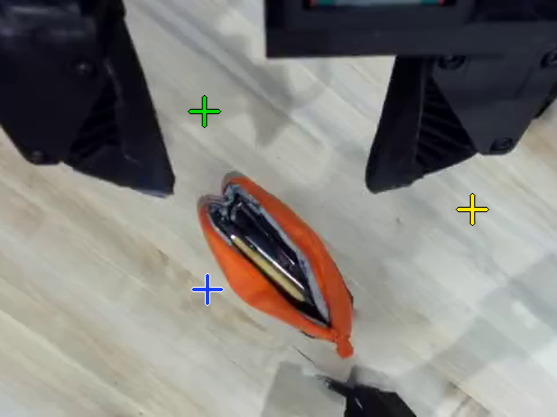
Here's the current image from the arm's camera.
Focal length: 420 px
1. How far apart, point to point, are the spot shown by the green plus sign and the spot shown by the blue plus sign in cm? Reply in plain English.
Straight-line distance, the spot shown by the green plus sign to the spot shown by the blue plus sign: 22 cm.
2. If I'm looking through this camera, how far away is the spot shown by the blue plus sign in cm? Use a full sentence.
The estimated depth of the spot shown by the blue plus sign from the camera is 53 cm.
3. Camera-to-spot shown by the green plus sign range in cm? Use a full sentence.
In this image, the depth of the spot shown by the green plus sign is roughly 50 cm.
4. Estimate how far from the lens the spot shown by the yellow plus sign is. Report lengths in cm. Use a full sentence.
The depth at the spot shown by the yellow plus sign is 54 cm.
